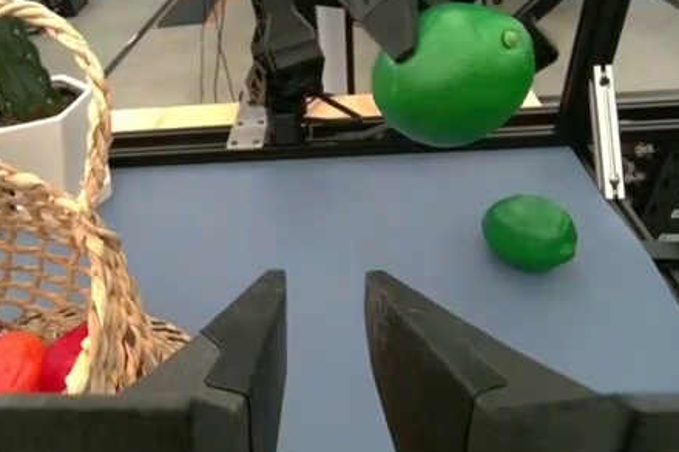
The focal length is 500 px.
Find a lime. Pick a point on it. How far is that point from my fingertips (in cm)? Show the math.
Where the fingertips would meet: at (326, 300), depth: about 11.0 cm
Lime: at (454, 73), depth: about 20.6 cm
Forward = object depth - fingertip depth = 20.6 - 11.0 = 9.6 cm
Right of the fingertips: about 6.2 cm
Down from the fingertips: about -7.7 cm
Straight-line distance = sqrt(forward^2 + right^2 + down^2) = sqrt(9.6^2 + 6.2^2 + (-7.7)^2) = 13.8 cm
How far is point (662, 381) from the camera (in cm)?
36.7
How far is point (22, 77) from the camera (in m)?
0.553
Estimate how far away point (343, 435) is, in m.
0.366
